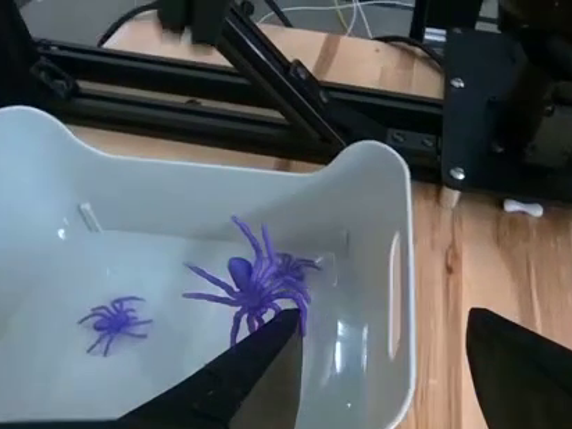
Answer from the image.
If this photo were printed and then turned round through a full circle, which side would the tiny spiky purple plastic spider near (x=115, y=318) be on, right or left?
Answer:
left
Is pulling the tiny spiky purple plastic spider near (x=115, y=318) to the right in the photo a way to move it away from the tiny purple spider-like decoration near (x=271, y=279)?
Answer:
no
